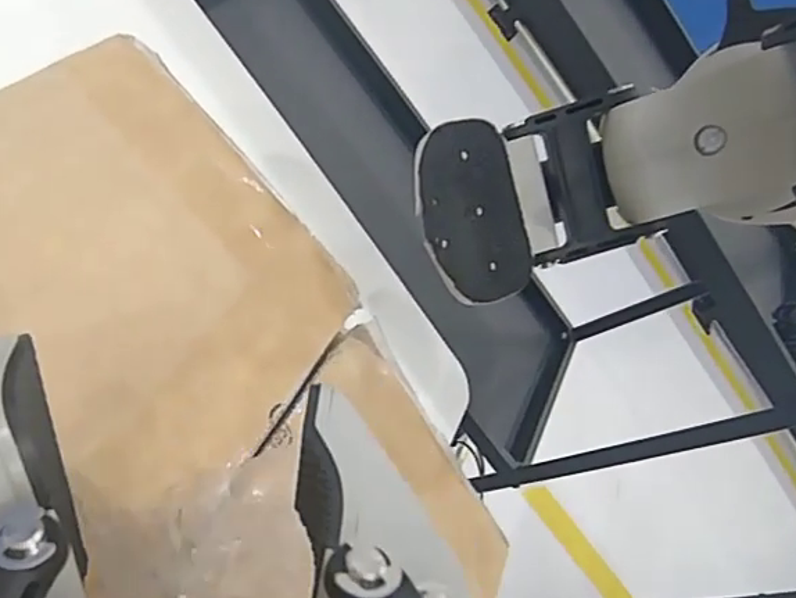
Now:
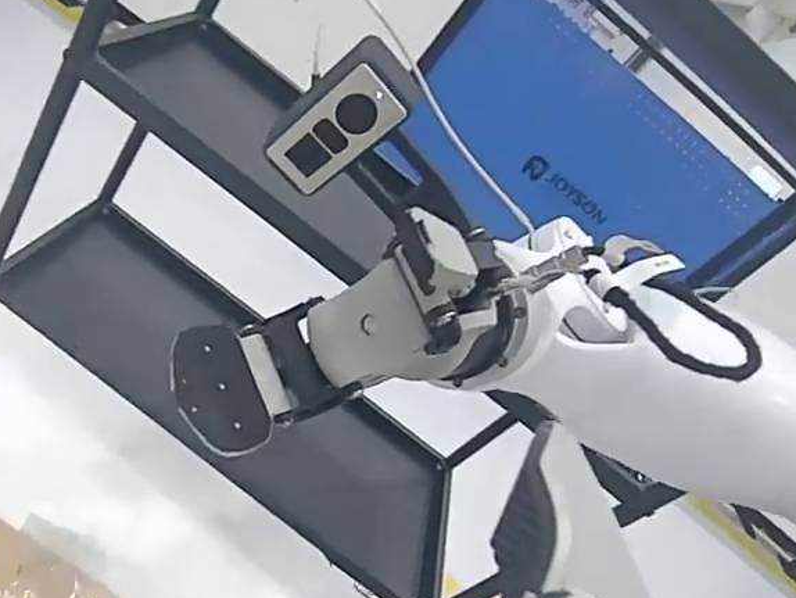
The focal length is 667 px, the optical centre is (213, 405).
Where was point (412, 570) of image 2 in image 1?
[510, 427]
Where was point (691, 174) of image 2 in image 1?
out of view
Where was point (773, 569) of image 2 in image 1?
out of view
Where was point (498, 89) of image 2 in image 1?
out of view
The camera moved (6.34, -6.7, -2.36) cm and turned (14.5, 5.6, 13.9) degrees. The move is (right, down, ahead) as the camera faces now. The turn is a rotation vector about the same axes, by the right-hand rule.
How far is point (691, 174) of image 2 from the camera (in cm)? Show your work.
Match in image 1: out of view, so can't triangulate
Depth by eye ≈ 234.9 cm
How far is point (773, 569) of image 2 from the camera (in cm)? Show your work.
Match in image 1: out of view, so can't triangulate
Depth by eye ≈ 293.1 cm
